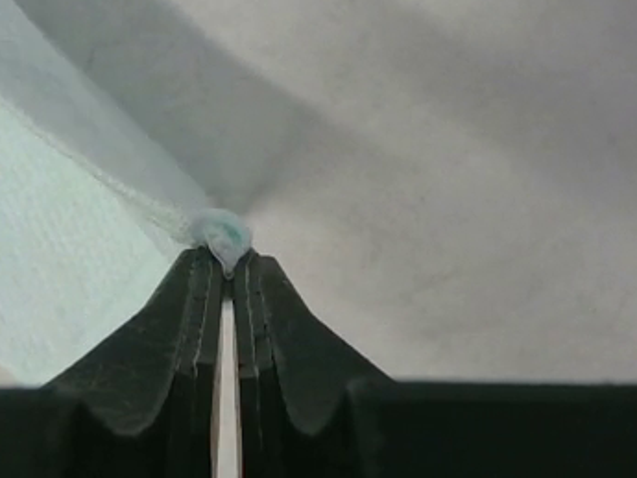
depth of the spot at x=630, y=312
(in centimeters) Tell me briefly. The distance from the camera to the spot at x=630, y=312 is 24.4 centimeters.
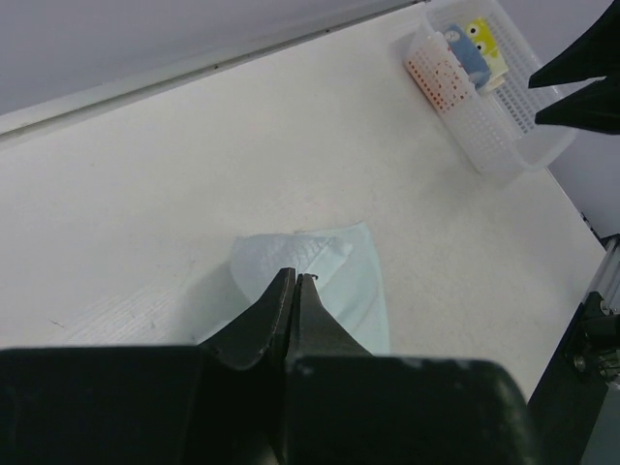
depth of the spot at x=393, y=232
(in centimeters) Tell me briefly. The distance from the camera to the spot at x=393, y=232 is 60.1 centimeters.
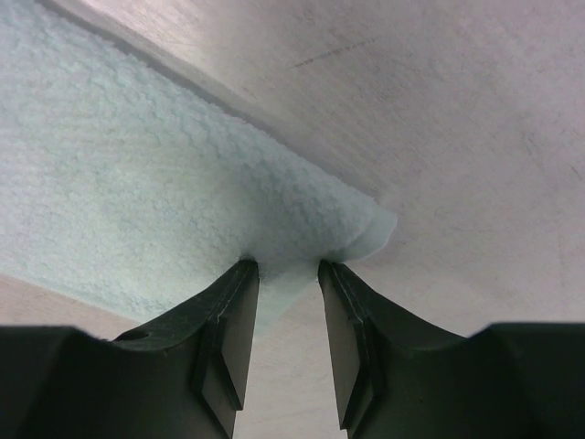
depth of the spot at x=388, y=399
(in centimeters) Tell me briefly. The distance from the camera to the spot at x=388, y=399 is 5.5 centimeters.
